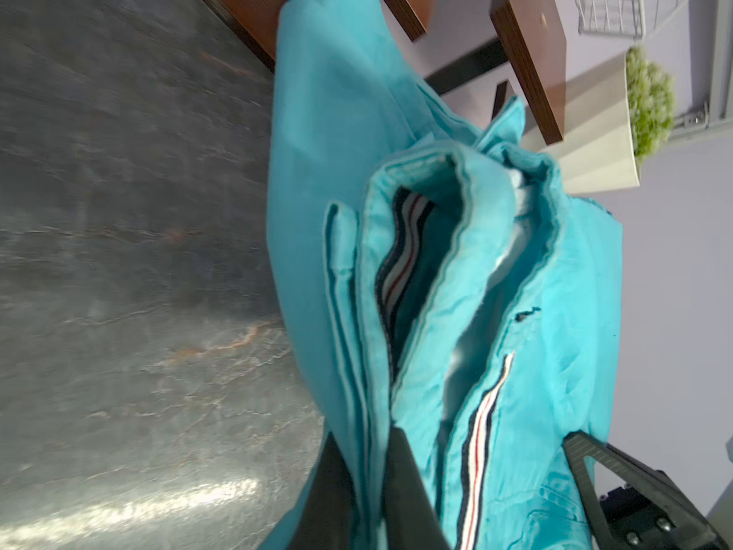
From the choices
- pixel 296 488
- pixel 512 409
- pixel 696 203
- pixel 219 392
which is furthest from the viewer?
pixel 696 203

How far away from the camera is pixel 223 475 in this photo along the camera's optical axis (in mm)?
288

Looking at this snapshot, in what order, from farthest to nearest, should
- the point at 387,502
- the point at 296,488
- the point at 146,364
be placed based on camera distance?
the point at 296,488, the point at 146,364, the point at 387,502

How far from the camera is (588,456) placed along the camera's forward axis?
229 millimetres

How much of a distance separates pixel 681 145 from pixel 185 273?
0.939m

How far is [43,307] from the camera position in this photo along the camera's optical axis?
0.207 metres

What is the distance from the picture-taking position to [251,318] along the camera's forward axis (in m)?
0.317

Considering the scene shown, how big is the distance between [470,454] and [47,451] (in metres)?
0.278

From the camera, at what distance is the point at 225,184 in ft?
0.996

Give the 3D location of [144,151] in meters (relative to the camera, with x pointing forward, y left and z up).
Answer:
(0.254, 0.190, 0.098)

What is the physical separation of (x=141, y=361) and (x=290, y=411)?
0.159m

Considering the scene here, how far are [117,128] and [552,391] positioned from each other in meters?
0.381

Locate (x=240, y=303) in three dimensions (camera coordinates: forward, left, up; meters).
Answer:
(0.309, 0.128, -0.027)

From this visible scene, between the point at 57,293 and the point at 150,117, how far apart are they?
0.499 ft

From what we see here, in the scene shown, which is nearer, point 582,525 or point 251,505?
point 582,525

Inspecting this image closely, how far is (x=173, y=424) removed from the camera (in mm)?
261

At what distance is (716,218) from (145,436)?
0.952m

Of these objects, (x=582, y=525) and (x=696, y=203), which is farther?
(x=696, y=203)

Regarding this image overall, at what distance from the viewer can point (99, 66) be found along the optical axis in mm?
235

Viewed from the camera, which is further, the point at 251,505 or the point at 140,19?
the point at 251,505

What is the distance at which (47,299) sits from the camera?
208 mm

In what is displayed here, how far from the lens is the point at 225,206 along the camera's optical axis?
30.2 centimetres

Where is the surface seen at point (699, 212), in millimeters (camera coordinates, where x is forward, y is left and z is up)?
(626, -653, 115)
